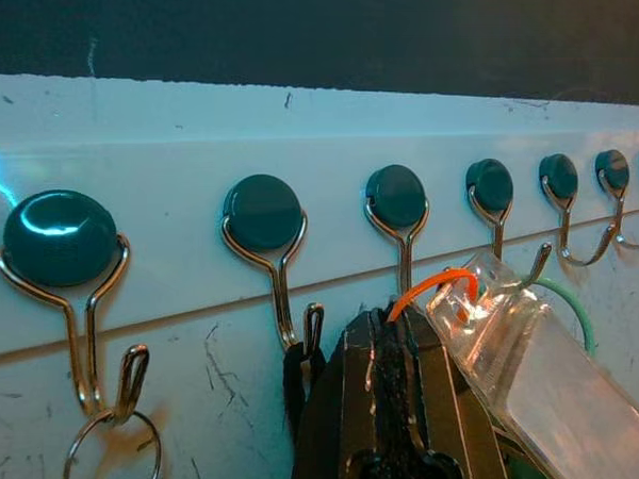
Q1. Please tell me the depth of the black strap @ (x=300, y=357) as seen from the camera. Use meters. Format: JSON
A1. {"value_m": 0.105}

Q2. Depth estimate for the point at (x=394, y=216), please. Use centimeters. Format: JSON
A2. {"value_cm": 13.0}

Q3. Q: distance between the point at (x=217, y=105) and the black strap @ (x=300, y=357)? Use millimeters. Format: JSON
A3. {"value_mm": 69}

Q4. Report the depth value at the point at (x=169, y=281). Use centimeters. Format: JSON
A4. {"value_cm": 9.7}

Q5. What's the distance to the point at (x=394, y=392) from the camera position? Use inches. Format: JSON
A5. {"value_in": 3.0}

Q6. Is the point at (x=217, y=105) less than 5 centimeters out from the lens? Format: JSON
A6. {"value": false}

